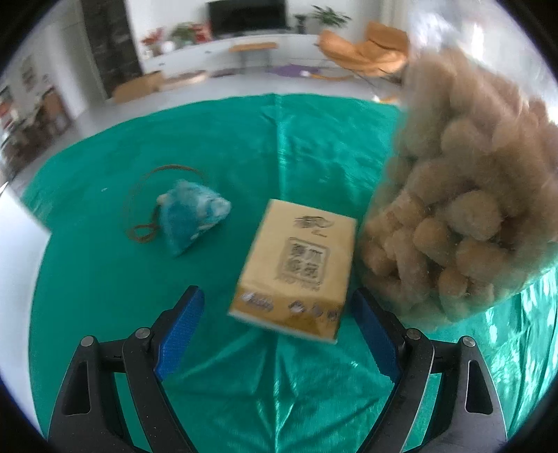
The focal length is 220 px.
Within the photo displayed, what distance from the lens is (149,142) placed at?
8.59 inches

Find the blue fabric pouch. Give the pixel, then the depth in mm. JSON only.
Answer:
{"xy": [190, 216], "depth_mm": 130}

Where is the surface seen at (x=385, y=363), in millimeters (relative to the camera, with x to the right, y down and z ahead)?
(42, 51, 64)

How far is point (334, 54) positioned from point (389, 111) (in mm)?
1385

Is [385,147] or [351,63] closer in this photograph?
[385,147]

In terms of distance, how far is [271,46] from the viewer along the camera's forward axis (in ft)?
4.910

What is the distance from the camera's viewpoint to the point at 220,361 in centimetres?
10.0

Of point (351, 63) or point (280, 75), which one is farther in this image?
point (280, 75)

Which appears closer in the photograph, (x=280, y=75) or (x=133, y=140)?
(x=133, y=140)

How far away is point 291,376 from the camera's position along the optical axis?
0.095 metres

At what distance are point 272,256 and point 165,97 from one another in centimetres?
226.6

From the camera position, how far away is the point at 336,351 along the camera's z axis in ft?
0.333

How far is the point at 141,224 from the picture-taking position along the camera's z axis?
152 mm

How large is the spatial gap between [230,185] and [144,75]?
2.709m

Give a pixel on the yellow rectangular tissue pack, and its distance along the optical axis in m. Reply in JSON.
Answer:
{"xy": [296, 268], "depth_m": 0.103}

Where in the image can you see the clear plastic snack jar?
(464, 195)

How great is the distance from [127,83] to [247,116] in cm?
262.5

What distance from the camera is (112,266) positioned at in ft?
0.431

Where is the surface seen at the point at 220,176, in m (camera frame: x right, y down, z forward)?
(-0.047, -0.047, 0.174)

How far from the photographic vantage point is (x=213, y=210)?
135 millimetres
